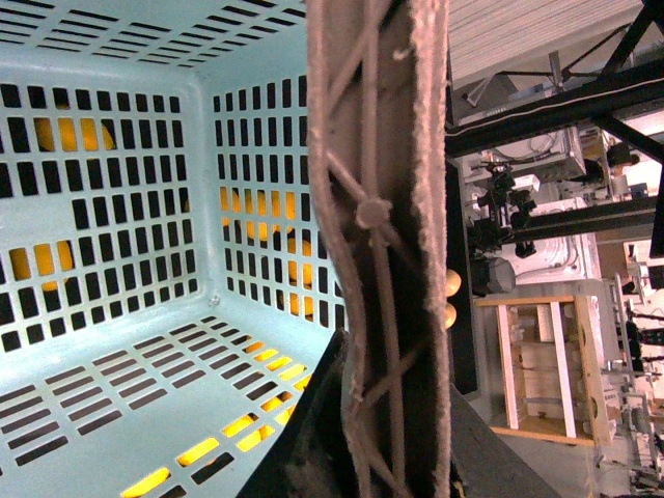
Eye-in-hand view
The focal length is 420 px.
> Which object, the surface at (100, 300) or the surface at (77, 450), has more distance to the camera?
surface at (100, 300)
> camera to the surface at (298, 344) longer than camera to the surface at (40, 23)? Yes or no?
yes
> does the camera sit more than 0.3 m from the surface at (263, 435)
Yes or no?
no
